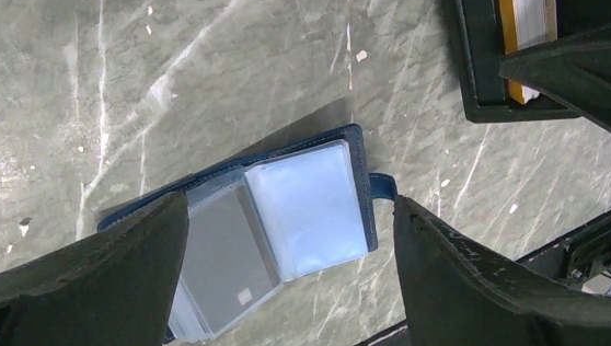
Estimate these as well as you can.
Relative to the camera, is the spot at [360, 7] nearer than the spot at [441, 64]? Answer yes or no. yes
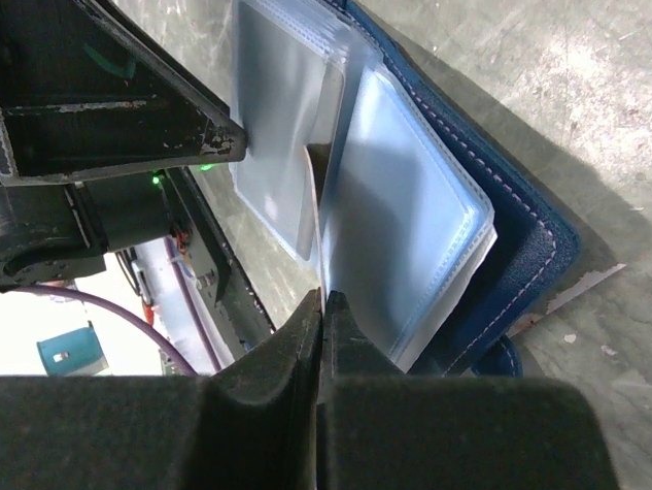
Relative to the camera, is the spot at [98, 168] nearer than the spot at [427, 85]? Answer yes or no. no
